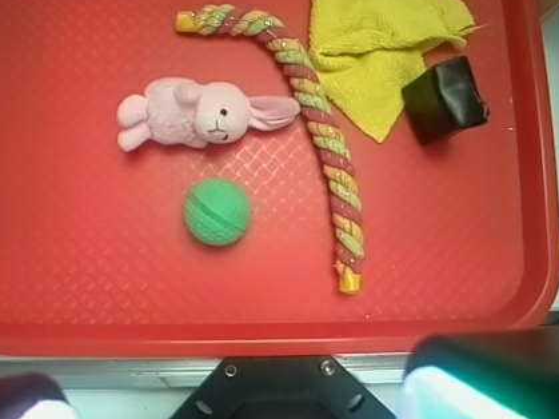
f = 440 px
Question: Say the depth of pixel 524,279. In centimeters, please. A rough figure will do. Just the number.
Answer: 29

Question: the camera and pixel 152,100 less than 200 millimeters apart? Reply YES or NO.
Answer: NO

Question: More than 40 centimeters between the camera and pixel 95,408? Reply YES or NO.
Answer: NO

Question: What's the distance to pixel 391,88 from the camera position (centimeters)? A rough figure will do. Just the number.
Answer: 29

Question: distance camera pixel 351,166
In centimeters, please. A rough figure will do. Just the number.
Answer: 28

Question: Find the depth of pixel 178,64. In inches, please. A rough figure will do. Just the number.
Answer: 11

